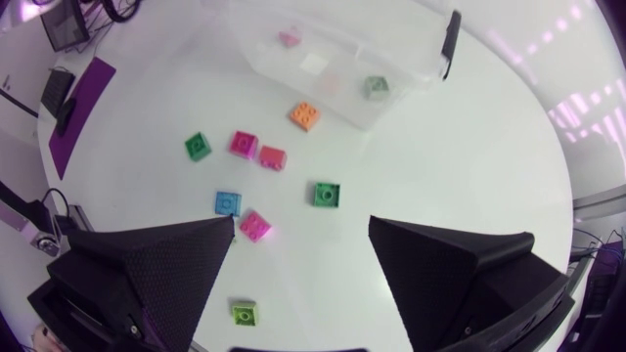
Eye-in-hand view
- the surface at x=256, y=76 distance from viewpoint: 0.354 meters
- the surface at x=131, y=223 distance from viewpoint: 0.300 meters
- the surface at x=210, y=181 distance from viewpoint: 0.314 meters
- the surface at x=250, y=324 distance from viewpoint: 0.245 meters
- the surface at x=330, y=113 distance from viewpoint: 0.334 meters
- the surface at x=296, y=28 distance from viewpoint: 0.179 meters
